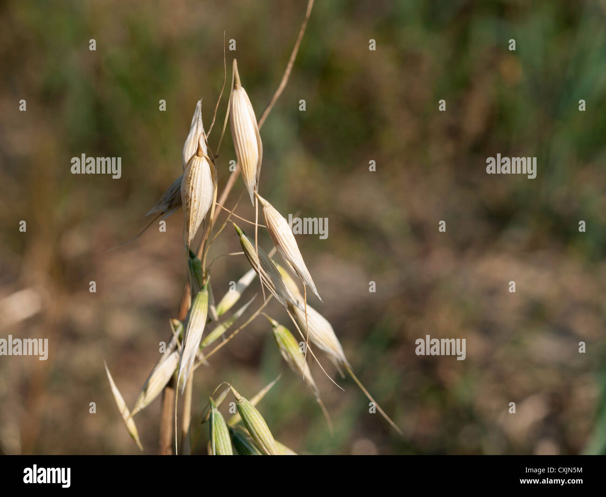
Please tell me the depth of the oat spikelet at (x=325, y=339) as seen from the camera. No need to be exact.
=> 112 mm
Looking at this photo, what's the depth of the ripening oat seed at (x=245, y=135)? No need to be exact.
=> 92 mm
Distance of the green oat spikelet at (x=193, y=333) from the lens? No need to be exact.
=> 94 mm
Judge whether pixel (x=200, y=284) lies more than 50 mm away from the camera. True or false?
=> true
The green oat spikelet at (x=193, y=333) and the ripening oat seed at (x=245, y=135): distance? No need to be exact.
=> 33 mm
